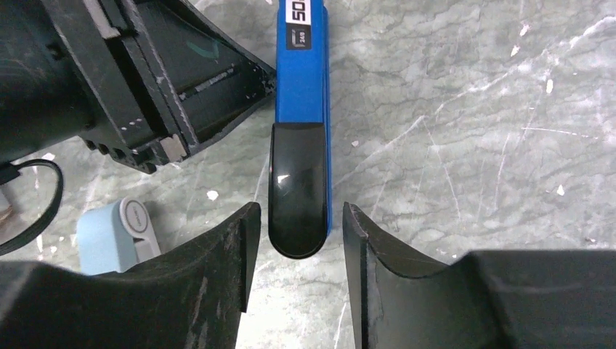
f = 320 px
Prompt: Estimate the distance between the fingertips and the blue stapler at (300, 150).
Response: approx 2.9 centimetres

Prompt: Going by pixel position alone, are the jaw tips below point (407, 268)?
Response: no

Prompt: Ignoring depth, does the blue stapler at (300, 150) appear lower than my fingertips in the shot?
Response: no

